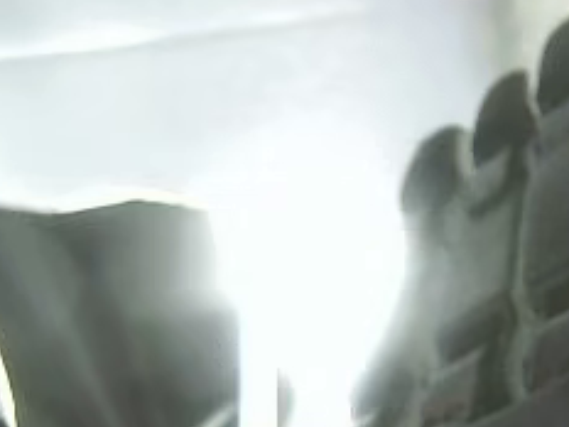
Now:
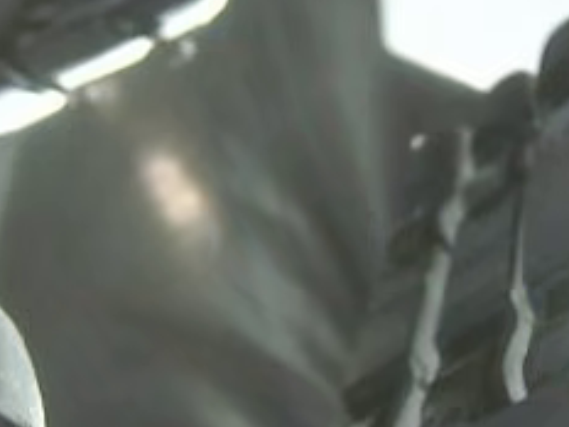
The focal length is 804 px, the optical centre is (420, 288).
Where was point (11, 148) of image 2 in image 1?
out of view
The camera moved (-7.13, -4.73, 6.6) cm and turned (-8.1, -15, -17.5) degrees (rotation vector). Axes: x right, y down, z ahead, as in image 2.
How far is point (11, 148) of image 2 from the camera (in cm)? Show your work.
In image 1: out of view, so can't triangulate
Estimated depth: about 70.9 cm
